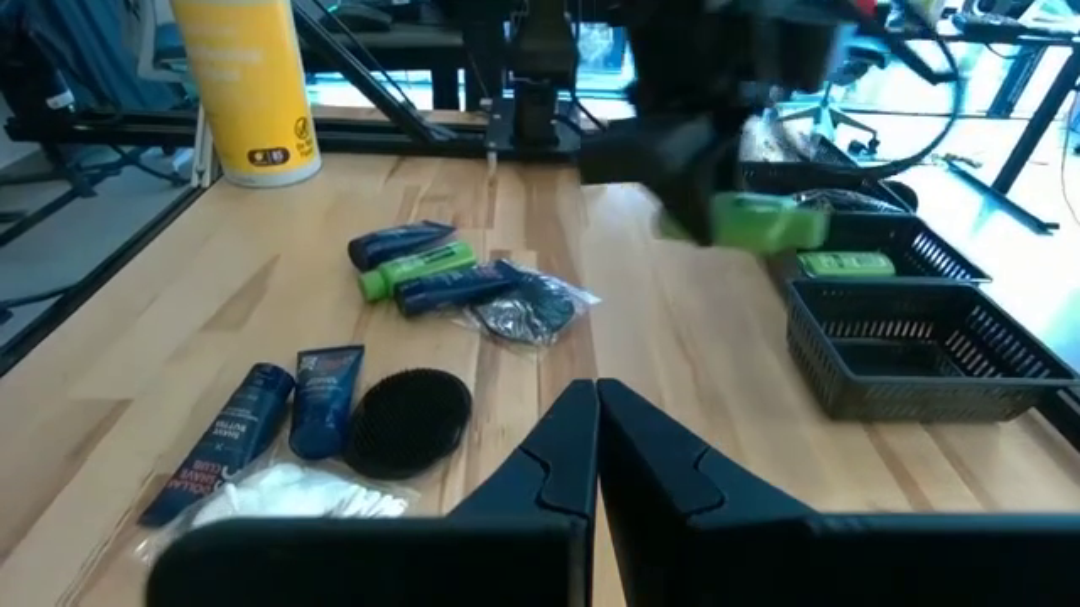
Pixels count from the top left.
Measured across, the round black brush comes to 7.1 cm.
Between the basket @ (913, 353) and the round black brush, the one more in the foreground is the round black brush.
The distance from the camera to the green bottle @ (448, 258) is 46.8 cm.
